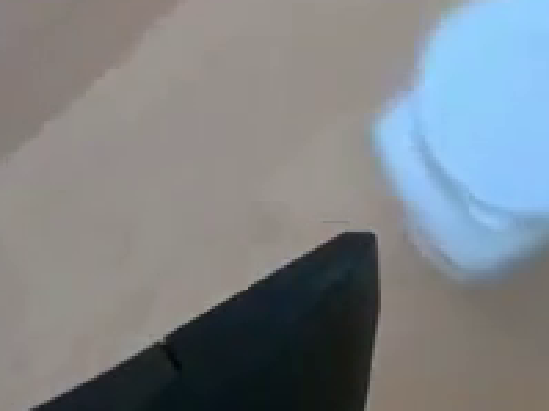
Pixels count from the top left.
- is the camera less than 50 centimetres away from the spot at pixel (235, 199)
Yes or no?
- yes
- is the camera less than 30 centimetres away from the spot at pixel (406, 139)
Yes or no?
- yes
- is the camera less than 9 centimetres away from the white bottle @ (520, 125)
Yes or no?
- no
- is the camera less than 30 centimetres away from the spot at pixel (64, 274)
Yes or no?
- yes
